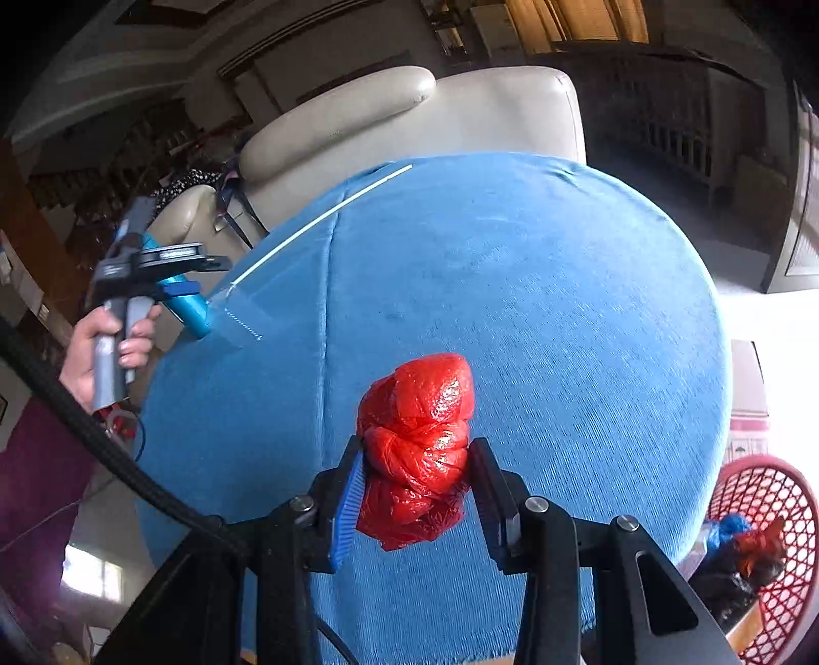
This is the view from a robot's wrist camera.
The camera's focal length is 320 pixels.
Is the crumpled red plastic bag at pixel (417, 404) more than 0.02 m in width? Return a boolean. True
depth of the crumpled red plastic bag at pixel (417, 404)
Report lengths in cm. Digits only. 11.0
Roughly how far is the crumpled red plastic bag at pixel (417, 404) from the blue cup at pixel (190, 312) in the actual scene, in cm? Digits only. 52.2
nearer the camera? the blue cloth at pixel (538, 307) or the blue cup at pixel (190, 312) blue cloth
